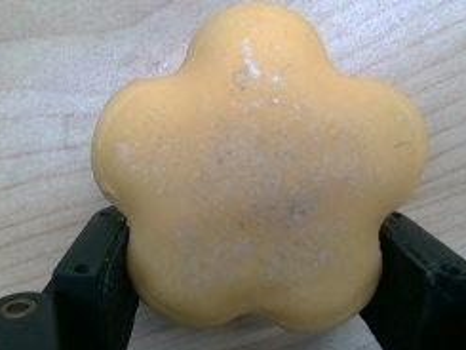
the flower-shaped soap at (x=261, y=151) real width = 5.9 centimeters
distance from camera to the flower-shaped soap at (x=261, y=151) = 7.2 centimeters
